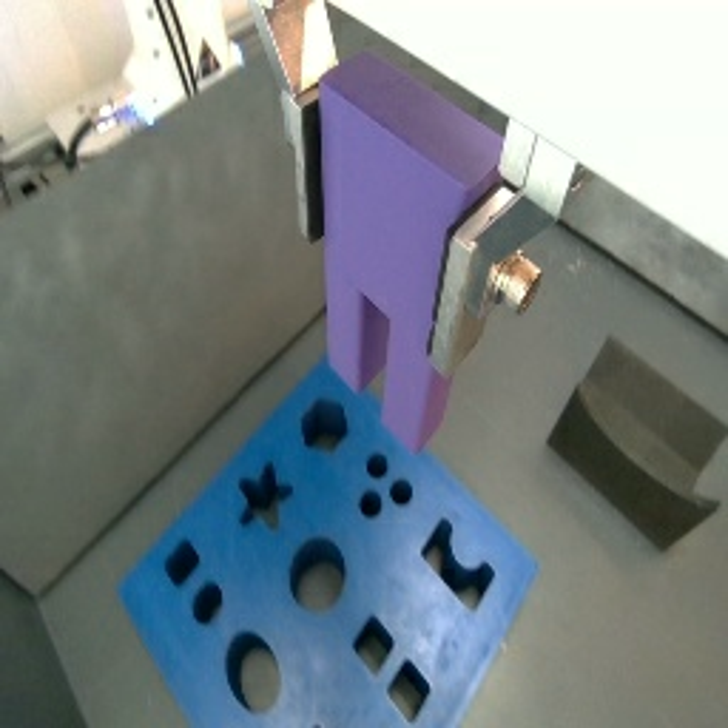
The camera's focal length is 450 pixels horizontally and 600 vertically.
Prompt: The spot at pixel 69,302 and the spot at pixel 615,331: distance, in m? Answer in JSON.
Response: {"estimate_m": 0.553}

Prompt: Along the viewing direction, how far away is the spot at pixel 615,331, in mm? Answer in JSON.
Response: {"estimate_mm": 502}

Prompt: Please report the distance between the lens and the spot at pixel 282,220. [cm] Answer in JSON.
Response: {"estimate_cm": 47.5}

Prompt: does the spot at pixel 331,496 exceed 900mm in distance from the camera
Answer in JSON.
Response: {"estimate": false}

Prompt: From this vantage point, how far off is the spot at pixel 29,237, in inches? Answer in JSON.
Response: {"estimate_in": 14.1}

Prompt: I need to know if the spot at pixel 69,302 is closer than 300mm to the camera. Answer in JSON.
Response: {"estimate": false}

